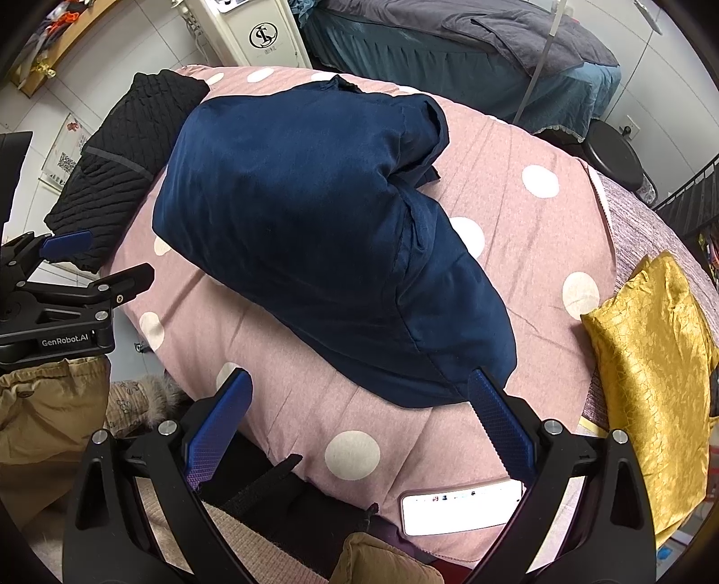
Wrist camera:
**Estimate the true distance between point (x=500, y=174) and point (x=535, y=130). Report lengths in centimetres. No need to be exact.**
74 centimetres

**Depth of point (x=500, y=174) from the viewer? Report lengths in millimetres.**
342 millimetres

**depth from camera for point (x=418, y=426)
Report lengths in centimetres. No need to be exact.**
28 centimetres

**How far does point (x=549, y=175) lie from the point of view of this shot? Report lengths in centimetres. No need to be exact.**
33 centimetres

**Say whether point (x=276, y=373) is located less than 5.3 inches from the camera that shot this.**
no

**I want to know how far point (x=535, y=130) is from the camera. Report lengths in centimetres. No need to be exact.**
72 centimetres

